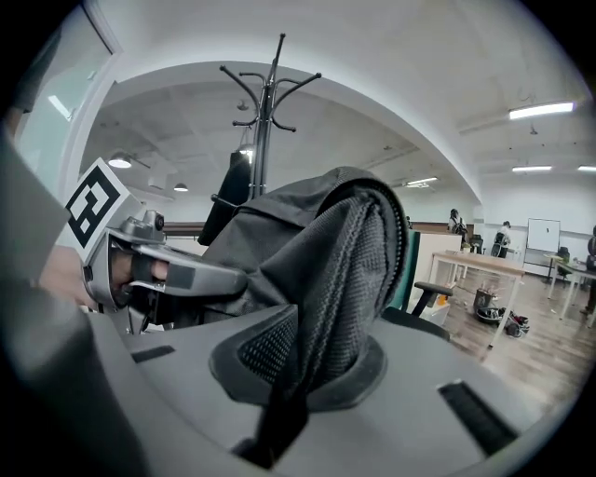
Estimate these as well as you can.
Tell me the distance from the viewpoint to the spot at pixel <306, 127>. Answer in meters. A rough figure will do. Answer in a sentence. The camera is separated from the spot at pixel <306, 127> by 2.93 m.
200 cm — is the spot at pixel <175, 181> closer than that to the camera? No.
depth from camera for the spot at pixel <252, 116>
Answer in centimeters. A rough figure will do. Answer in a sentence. The camera sees the spot at pixel <252, 116> at a depth of 223 cm.
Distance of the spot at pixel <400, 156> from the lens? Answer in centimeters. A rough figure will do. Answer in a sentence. From the lens, the spot at pixel <400, 156> is about 345 cm away.
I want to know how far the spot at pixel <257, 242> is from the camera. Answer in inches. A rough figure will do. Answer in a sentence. The spot at pixel <257, 242> appears at a camera distance of 6 in.
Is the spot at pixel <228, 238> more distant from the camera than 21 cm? No.
